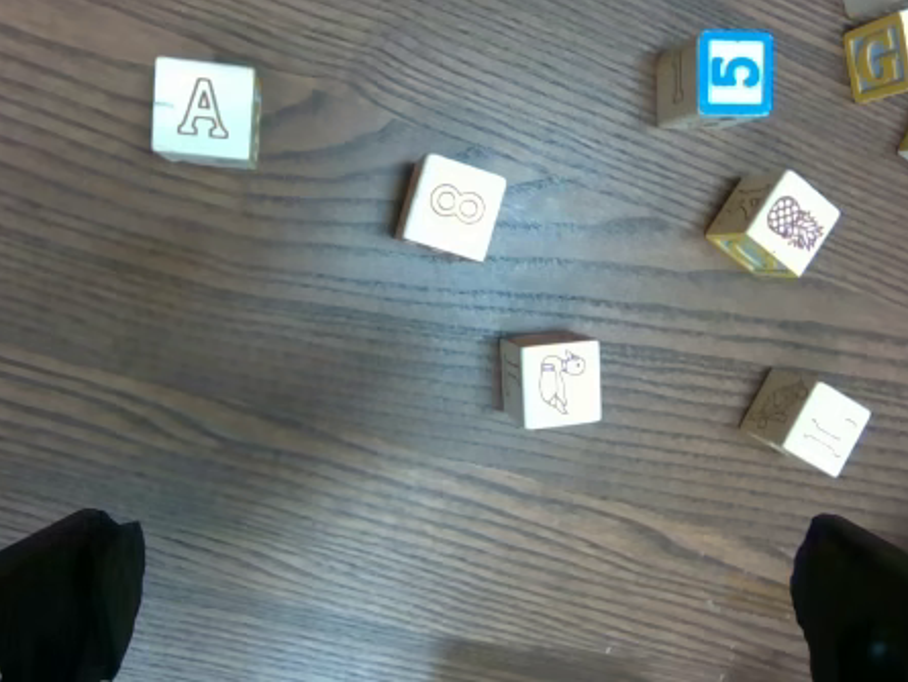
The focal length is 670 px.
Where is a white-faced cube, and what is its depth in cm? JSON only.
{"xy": [205, 92], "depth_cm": 20.9}
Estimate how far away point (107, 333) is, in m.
0.238
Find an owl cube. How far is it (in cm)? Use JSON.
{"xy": [776, 221], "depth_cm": 25.0}
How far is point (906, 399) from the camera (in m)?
0.305
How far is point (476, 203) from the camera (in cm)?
22.7
